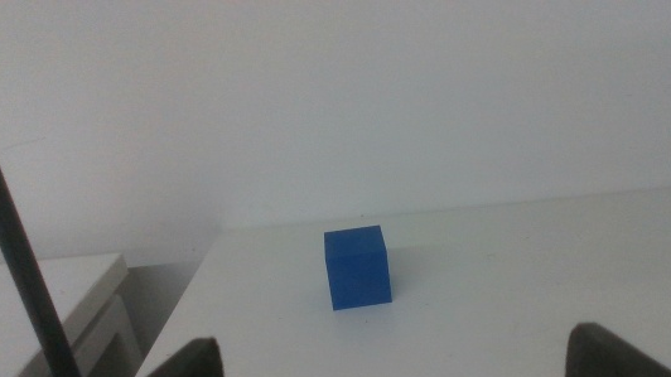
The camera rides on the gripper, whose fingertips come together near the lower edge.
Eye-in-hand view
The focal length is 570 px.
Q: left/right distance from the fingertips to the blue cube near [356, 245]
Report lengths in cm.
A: 2.3 centimeters to the left.
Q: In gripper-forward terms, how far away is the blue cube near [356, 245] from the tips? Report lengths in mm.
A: Approximately 349 millimeters.
